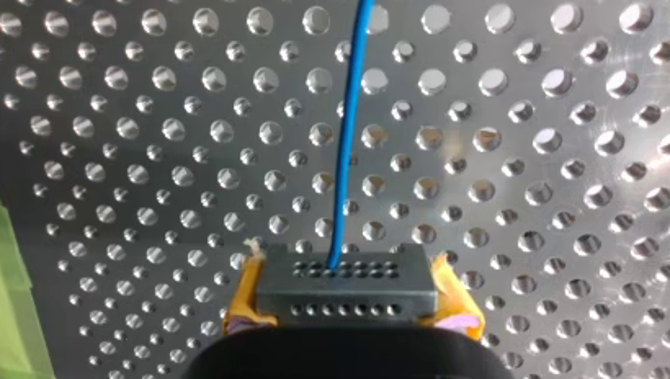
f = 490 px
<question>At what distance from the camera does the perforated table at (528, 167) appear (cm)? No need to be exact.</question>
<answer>18 centimeters</answer>
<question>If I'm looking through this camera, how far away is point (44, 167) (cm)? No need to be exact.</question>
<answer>22 centimeters</answer>
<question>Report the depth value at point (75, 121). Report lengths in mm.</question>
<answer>204 millimeters</answer>
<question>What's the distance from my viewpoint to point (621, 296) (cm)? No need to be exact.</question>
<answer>19 centimeters</answer>
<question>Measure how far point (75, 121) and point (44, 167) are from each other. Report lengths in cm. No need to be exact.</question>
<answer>3 centimeters</answer>
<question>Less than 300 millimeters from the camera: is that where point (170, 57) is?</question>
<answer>yes</answer>
